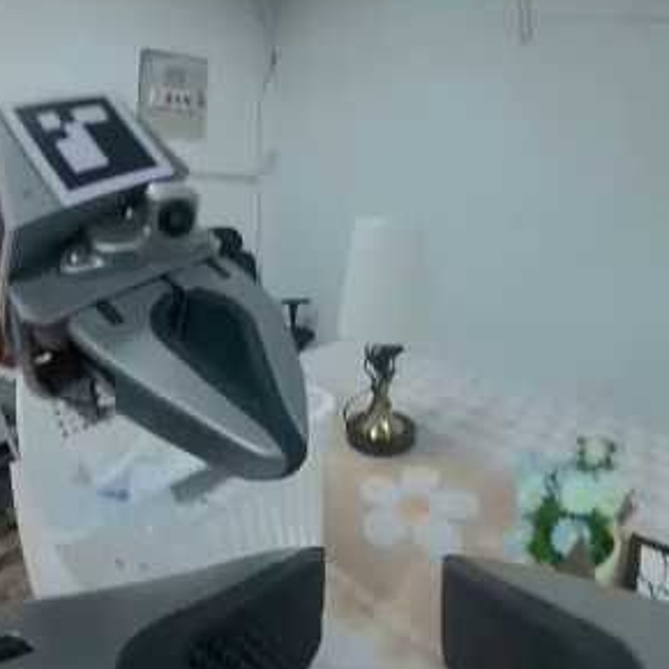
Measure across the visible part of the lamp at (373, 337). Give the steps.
True span: about 11.9 cm
Opposite edges: (344, 337), (423, 337)
Span in pixels = 423 - 344 = 79 px
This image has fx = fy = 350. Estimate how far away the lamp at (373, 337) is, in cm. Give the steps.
Depth = focal length * true span / span in pixels = 350 * 11.9 / 79 = 52.7 cm
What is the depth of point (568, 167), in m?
1.224
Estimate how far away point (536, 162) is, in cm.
129.1
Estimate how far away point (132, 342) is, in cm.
11.4
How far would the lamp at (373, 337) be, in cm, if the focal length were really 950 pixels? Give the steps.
Depth = focal length * true span / span in pixels = 950 * 11.9 / 79 = 143.1 cm
